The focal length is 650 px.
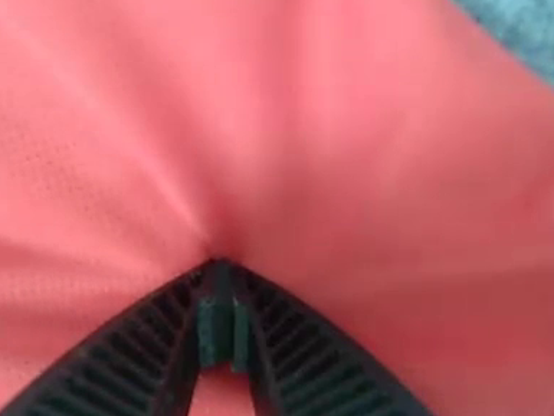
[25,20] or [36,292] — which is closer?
[25,20]

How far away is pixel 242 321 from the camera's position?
0.366 feet

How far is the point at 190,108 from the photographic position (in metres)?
0.10

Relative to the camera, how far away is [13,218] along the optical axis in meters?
0.12

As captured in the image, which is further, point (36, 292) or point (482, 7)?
point (36, 292)

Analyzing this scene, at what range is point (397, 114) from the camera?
103 millimetres

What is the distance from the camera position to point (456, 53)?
0.320 feet

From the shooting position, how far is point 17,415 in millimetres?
86

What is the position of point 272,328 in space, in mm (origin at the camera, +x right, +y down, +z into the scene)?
(-1, 20, 106)

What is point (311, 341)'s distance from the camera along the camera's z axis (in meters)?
0.10

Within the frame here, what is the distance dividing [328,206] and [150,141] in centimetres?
3.2

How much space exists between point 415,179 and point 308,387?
0.04 m

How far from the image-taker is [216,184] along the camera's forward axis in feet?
0.36

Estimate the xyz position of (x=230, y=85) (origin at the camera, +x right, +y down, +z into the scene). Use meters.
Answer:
(-0.007, -0.020, 0.104)

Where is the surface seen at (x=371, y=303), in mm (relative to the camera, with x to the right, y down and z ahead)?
(17, 17, 119)

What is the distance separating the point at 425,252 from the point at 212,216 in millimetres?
38

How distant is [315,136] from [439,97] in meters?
0.02

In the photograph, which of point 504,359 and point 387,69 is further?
point 504,359

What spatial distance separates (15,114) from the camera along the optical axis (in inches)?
4.19

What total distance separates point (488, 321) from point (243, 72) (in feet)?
0.21

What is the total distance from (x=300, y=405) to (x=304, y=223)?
0.03 m
